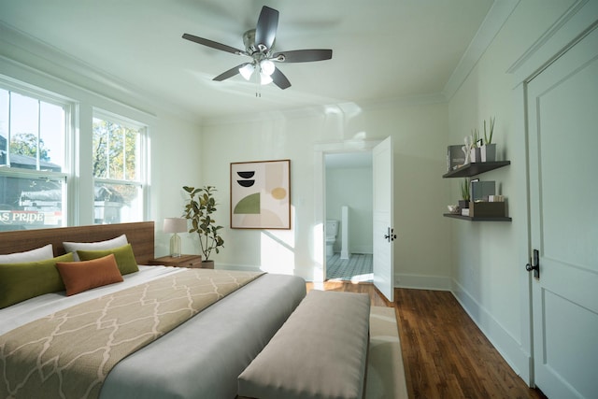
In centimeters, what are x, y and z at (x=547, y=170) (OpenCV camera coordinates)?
(152, -18, 175)

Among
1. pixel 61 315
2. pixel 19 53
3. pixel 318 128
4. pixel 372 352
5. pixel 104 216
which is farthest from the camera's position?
pixel 318 128

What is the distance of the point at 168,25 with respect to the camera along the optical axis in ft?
7.99

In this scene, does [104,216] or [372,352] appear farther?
[104,216]

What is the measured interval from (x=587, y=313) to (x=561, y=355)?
1.28 feet

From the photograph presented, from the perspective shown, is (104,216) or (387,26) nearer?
(387,26)

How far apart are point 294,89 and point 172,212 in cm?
259

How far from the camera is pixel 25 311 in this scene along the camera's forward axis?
6.13 ft

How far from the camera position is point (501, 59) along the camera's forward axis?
91.2 inches

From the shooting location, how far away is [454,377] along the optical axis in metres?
2.02

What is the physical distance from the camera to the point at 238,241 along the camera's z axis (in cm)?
492

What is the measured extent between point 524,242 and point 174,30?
3.22m

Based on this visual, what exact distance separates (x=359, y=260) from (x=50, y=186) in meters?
5.46

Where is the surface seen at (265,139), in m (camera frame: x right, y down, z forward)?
(-0.55, -1.00, 4.78)

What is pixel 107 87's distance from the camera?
3434 millimetres

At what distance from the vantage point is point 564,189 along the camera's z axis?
1.60 meters

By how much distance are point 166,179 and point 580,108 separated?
446 cm

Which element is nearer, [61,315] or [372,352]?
[61,315]

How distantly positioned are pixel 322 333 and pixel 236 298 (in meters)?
0.80

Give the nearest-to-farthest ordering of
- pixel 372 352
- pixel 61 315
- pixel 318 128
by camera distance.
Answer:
1. pixel 61 315
2. pixel 372 352
3. pixel 318 128

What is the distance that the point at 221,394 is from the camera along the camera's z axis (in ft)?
4.25

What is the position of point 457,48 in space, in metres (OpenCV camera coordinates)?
(1.55, -1.48, 2.81)

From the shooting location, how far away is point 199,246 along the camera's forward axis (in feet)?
16.3
